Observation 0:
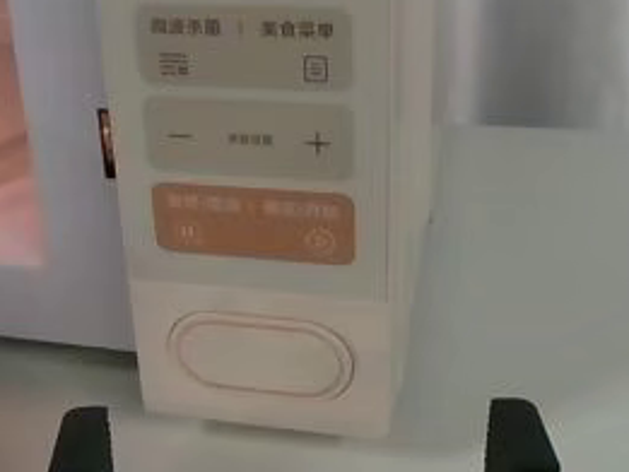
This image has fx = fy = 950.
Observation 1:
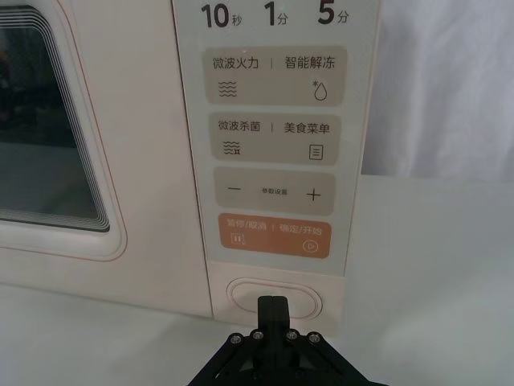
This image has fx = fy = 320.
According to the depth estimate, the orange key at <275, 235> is 0.166 metres from the camera.
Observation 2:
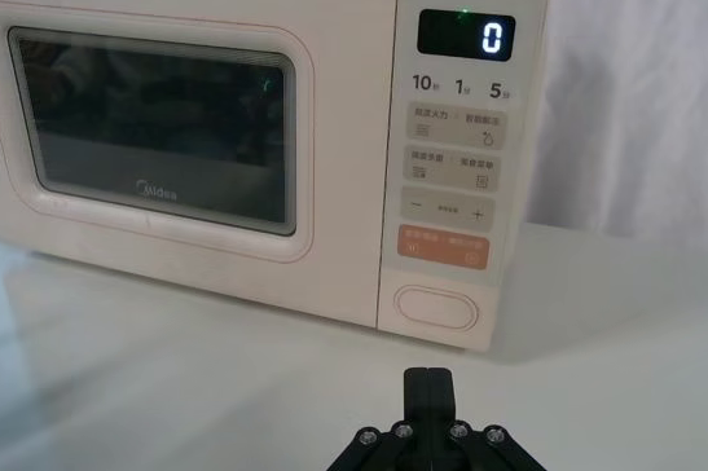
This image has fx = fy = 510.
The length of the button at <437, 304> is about 0.057 metres.
